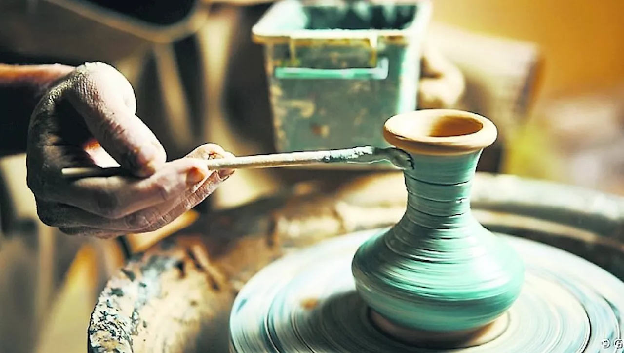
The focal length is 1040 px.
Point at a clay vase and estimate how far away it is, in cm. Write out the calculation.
Location: (438, 235)
Edges: (437, 330), (440, 109)
Apparent size = √((440 - 437)² + (330 - 109)²) = 221 px
Real size ≈ 12.6 cm
Depth = focal length × real size / apparent size = 1040 × 12.6 / 221 = 59.3 cm
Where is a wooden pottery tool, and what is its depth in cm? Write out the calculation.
Location: (273, 161)
Edges: (61, 171), (405, 154)
Apparent size = √((405 - 61)² + (171 - 154)²) = 344 px
Real size ≈ 19.1 cm
Depth = focal length × real size / apparent size = 1040 × 19.1 / 344 = 57.7 cm
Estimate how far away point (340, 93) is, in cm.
74.6
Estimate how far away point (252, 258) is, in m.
0.768
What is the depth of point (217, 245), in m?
0.763
